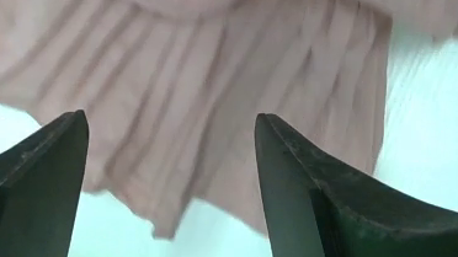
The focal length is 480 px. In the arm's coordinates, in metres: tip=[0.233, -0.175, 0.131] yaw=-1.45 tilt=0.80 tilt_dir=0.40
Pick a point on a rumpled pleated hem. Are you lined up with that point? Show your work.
Rumpled pleated hem: pixel (197, 112)
Where the gripper would land if it went straight down: (233, 73)
Error right in the picture ≈ -0.021 m
Error up in the picture ≈ -0.024 m
Picture right, in the arm's axes = (cos(yaw), sin(yaw)) = (cos(-1.45), sin(-1.45)) = (0.121, -0.993)
Picture up, in the arm's axes = (-sin(yaw), cos(yaw)) = (0.993, 0.121)
Move = error right × picture right + error up × picture up = -0.021 × (0.121, -0.993) + (-0.024) × (0.993, 0.121) = (-0.026, 0.018) m
New position = tip + move = (0.233, -0.175) + (-0.026, 0.018) = (0.207, -0.157) m
Length of the move = √((-0.026)² + 0.018²) = 0.032 m
Lined up (within 0.02 m)? 0.032 ≥ 0.02, so no
